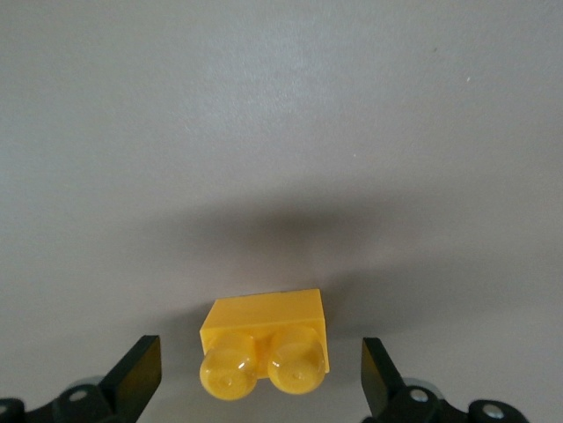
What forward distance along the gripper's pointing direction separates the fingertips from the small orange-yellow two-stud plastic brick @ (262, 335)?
Approximately 7 mm.
